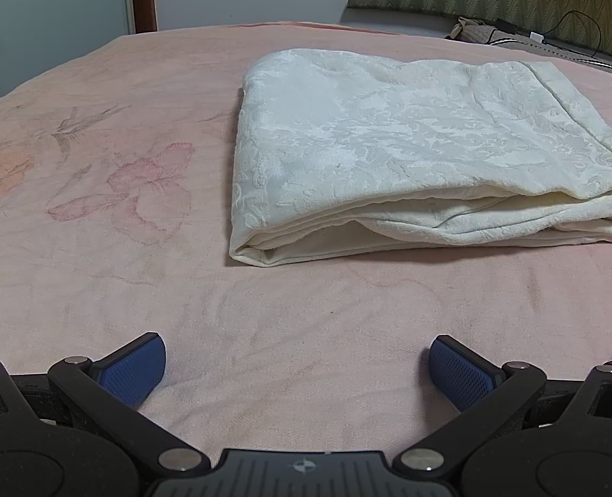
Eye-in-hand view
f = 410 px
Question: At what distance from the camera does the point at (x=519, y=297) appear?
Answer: roughly 16.2 cm

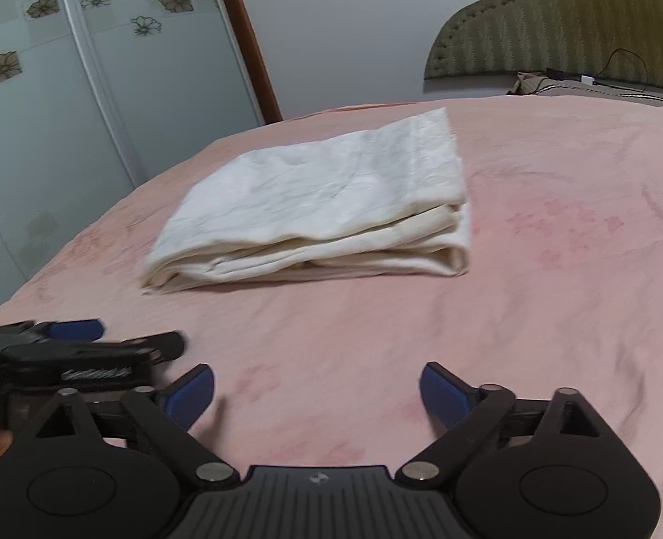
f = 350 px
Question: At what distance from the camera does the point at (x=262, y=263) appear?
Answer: roughly 25.1 cm

